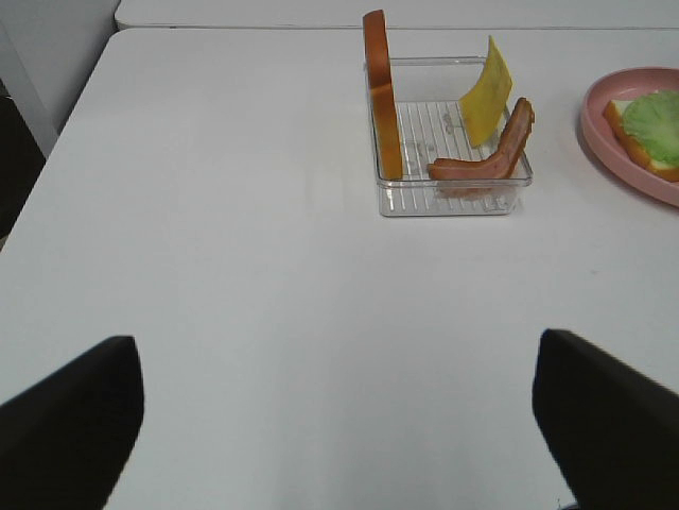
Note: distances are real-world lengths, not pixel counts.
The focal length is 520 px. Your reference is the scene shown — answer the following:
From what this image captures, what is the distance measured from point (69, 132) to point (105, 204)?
0.403 ft

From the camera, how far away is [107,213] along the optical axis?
480mm

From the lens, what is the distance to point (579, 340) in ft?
0.36

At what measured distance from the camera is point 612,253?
1.500 feet

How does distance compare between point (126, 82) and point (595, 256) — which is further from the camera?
point (126, 82)

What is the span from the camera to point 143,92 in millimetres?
601

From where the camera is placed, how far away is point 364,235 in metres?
0.47

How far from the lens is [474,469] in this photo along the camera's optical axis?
0.34m

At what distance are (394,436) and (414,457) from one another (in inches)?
0.71

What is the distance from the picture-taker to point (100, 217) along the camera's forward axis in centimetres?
47.6

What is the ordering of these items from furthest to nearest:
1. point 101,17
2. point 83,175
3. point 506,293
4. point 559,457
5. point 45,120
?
point 101,17
point 45,120
point 83,175
point 506,293
point 559,457

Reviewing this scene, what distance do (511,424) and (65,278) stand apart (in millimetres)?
361

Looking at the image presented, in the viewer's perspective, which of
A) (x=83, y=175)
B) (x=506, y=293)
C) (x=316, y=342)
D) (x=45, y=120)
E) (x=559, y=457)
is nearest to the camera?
(x=559, y=457)

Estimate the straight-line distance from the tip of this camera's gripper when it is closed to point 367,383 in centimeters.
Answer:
26.6

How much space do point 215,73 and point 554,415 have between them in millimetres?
595

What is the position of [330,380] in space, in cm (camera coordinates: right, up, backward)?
(-0.5, -10.7, -37.6)

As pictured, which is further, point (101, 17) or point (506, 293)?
point (101, 17)

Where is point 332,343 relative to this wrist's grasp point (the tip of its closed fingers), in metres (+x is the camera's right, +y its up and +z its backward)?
(-0.004, -0.053, -0.275)

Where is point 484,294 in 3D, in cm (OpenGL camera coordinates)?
(12.0, -5.1, -42.7)

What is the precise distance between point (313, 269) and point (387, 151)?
12.9cm

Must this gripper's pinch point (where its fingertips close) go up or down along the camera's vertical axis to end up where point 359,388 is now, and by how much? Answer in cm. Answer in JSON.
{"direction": "down", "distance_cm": 7.9}

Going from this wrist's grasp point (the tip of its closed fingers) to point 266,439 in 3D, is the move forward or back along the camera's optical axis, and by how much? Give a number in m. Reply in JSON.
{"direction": "forward", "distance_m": 0.228}

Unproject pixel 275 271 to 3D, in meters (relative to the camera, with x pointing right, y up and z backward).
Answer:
(-0.052, -0.033, -0.439)

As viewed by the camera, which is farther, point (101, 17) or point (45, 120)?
point (101, 17)

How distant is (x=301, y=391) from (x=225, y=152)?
10.66 inches

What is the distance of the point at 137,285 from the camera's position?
42.8cm

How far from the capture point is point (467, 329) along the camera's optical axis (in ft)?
1.33
